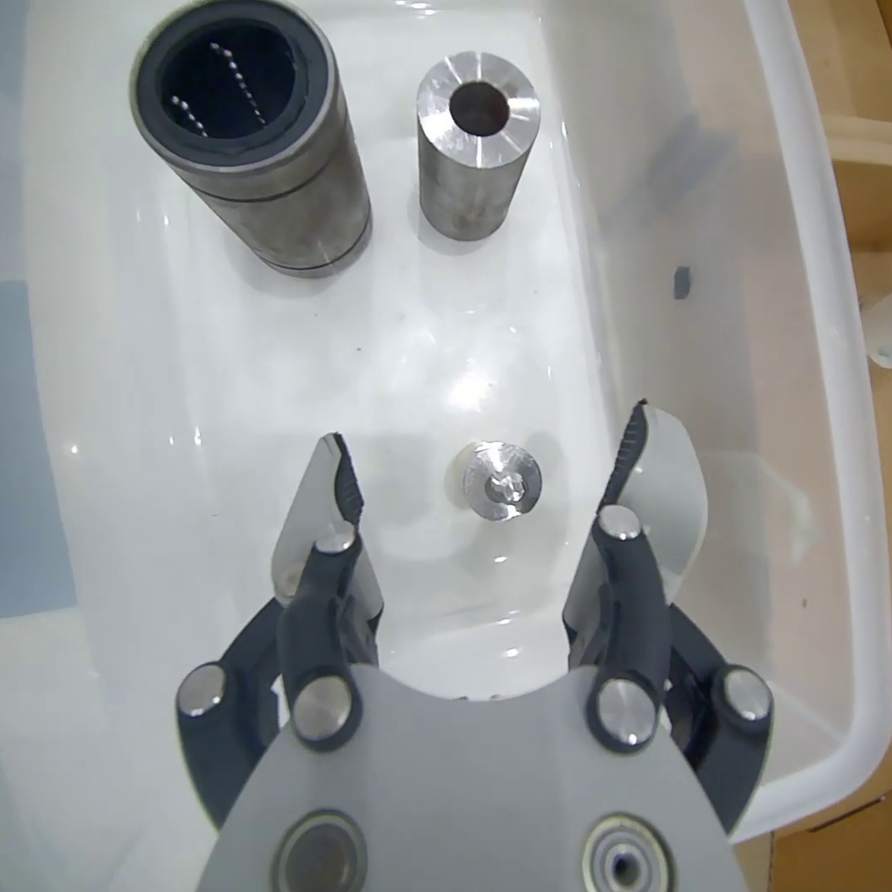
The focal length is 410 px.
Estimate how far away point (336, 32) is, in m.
0.163
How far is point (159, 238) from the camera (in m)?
0.155
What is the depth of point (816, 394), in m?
0.088
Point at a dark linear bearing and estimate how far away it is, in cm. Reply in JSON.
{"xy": [247, 163], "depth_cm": 9.4}
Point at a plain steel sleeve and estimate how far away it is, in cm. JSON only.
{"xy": [473, 152], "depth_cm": 12.0}
